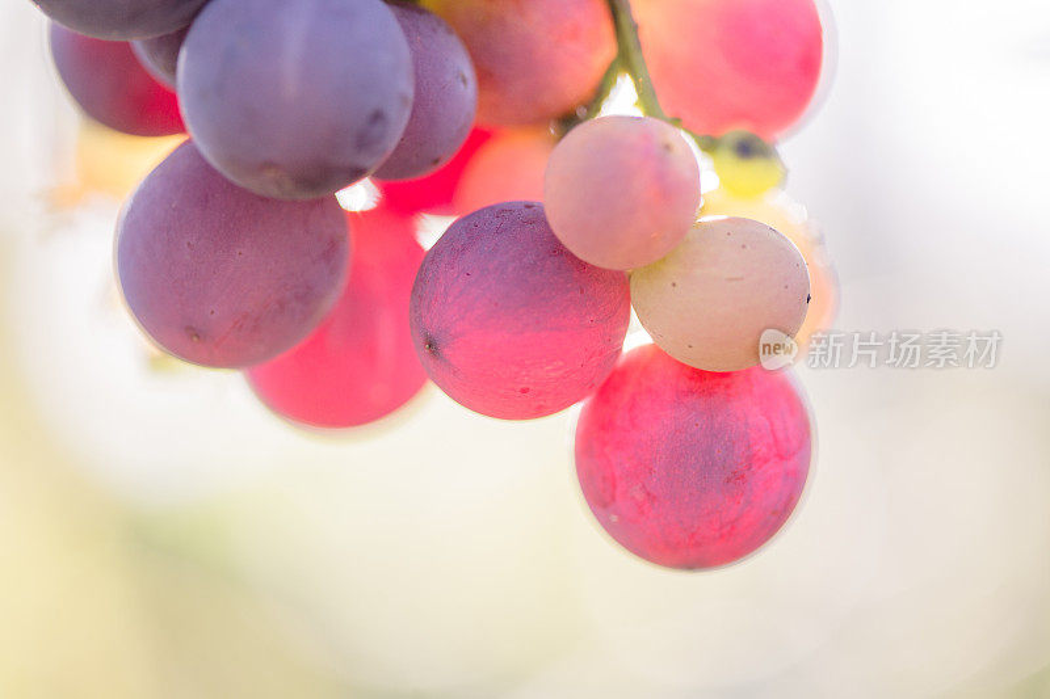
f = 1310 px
What is the distance between the purple grape at (x=227, y=265) and the grape at (x=692, y=458), measured point to point? Reply in plain English.
Answer: roughly 0.039 m
i need the depth for the grape at (x=692, y=458)
Reply in plain English.
Answer: 0.103 m from the camera.
depth from camera for the purple grape at (x=227, y=265)
Reply in plain English.
Answer: Approximately 0.098 m.
What's the 3D distance the spot at pixel (x=320, y=25) to the spot at pixel (x=208, y=110)? Reply in plain English.
Answer: Somewhere around 0.009 m.
Is the spot at pixel (x=208, y=110) less than 0.2 m out from the lens? Reply YES or NO.
Answer: YES.
Where along the depth axis is the spot at pixel (x=503, y=365), counting from the camera? Reply in plain English.
Answer: Roughly 0.098 m from the viewpoint.
What's the camera depth reading for the spot at pixel (x=204, y=116)? Reply in plain English.
Answer: Roughly 0.084 m from the viewpoint.
